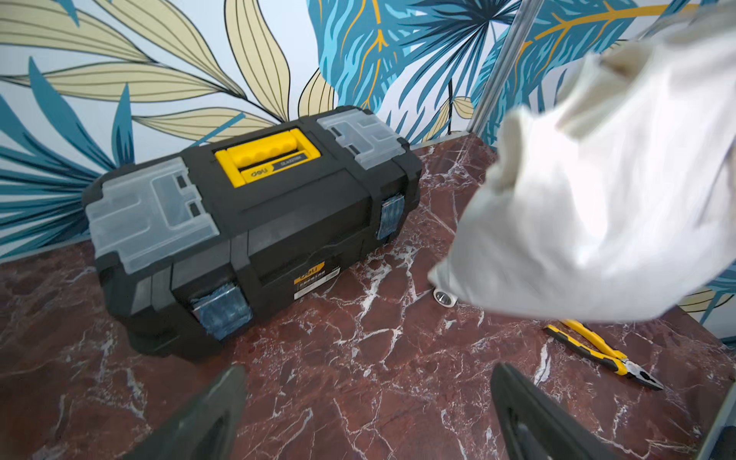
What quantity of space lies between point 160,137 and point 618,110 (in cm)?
55.1

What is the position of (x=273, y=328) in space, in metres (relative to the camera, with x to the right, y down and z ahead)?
(-0.144, 0.142, 0.392)

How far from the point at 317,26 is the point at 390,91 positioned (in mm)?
216

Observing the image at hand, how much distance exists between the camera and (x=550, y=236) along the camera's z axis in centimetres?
12.7

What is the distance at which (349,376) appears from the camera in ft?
1.20

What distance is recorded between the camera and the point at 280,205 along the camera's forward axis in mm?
300

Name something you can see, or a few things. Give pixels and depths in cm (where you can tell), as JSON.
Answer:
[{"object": "small white pipe fitting", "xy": [444, 297]}, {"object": "black toolbox", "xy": [254, 222], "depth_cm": 28.0}, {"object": "bag", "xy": [589, 207], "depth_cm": 11.8}]

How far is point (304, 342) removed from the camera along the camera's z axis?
1.268ft

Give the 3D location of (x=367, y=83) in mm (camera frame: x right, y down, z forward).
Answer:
(0, -295, 559)

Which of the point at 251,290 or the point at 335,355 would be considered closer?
the point at 251,290

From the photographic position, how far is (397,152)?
39.0cm

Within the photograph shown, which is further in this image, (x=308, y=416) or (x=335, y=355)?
(x=335, y=355)

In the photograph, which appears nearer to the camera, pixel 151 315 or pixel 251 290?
pixel 151 315

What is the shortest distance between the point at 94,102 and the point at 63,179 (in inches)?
5.27

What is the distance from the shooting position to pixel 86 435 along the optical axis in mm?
296

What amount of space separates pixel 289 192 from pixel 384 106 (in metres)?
0.41

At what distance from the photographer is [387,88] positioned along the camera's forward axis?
1.948ft

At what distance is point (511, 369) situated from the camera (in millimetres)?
86
